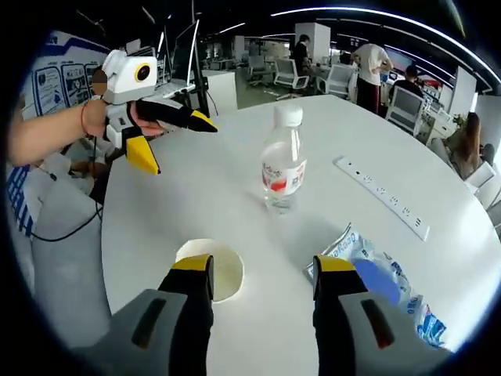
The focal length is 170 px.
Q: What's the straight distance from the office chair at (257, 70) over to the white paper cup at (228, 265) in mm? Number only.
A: 5061
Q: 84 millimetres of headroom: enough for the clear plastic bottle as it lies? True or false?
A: false
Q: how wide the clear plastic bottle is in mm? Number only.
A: 55
